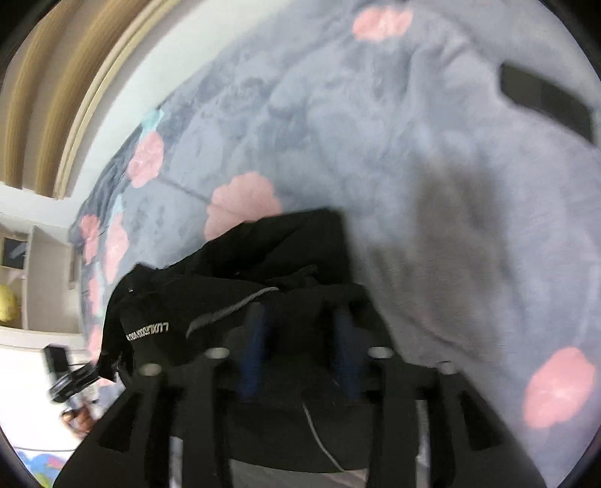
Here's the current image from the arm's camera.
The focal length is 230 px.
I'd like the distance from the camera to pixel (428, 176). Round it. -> 20cm.
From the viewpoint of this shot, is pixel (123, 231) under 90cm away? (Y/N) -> Y.
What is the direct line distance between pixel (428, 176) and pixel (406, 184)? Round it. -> 3cm.
